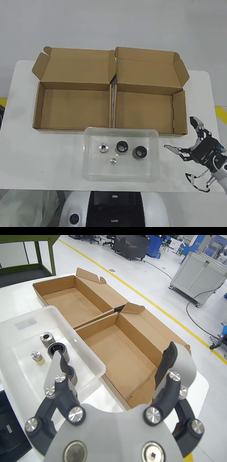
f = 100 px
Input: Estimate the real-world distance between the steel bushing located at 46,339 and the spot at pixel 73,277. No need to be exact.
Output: roughly 16 in
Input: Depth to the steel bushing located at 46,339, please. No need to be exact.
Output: roughly 14 in
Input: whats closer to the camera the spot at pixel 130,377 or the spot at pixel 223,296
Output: the spot at pixel 130,377
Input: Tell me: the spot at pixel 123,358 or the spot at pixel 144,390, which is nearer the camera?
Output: the spot at pixel 144,390
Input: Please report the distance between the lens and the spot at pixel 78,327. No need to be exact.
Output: roughly 15 in
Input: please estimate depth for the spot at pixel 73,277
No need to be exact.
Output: roughly 21 in
